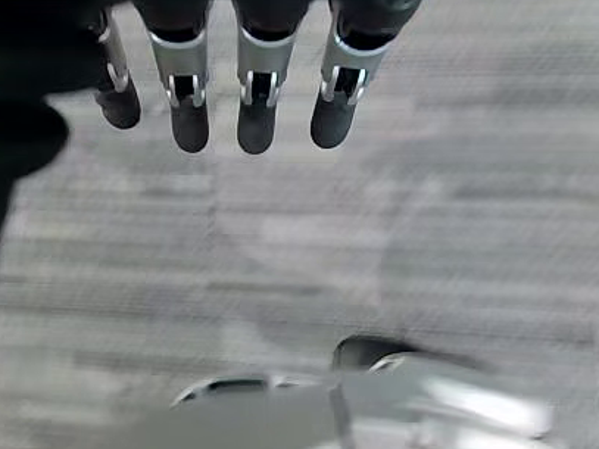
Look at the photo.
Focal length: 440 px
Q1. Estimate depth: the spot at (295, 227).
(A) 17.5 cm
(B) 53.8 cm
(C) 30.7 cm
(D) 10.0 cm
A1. (B) 53.8 cm

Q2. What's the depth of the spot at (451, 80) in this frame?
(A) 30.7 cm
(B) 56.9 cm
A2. (B) 56.9 cm

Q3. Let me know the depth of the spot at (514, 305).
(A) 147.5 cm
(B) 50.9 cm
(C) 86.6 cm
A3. (B) 50.9 cm

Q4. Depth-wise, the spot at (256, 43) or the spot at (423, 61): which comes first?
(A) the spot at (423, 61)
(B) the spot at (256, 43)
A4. (B) the spot at (256, 43)

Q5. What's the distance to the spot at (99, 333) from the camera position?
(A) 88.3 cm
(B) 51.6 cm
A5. (B) 51.6 cm

